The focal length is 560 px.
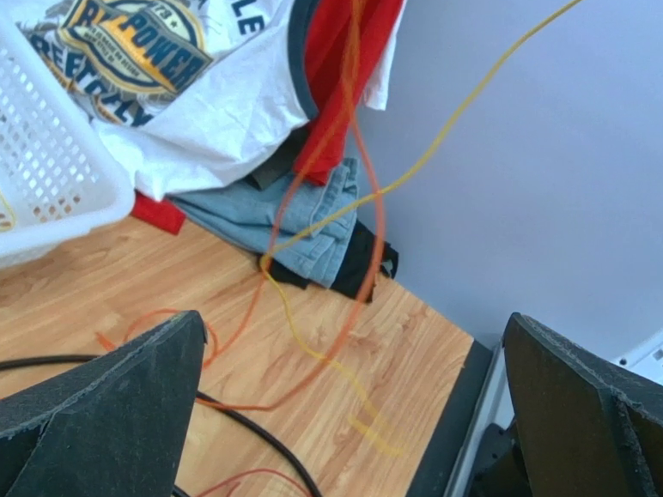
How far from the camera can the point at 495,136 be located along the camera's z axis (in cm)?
69.3

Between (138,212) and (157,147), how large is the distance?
0.076 m

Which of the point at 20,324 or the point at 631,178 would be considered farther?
the point at 631,178

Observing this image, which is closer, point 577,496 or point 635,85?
point 577,496

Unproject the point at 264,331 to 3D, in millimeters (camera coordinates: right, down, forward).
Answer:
(-67, 84, 563)

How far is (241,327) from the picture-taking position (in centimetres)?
55.2

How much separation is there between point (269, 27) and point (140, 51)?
13.1 centimetres

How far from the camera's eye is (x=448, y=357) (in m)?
0.675

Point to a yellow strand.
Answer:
[470, 98]

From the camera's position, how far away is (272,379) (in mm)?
517

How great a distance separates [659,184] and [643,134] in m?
0.062

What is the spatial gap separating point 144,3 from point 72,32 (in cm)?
8.8

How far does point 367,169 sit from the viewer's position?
0.772 meters

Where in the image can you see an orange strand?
(380,212)

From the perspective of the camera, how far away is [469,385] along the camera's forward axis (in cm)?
65.4

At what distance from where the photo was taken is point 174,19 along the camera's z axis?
22.95 inches

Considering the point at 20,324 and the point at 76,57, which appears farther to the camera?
the point at 76,57

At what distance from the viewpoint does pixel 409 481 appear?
1.623 ft

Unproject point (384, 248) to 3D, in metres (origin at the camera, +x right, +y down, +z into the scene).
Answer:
(0.074, 0.000, 0.772)
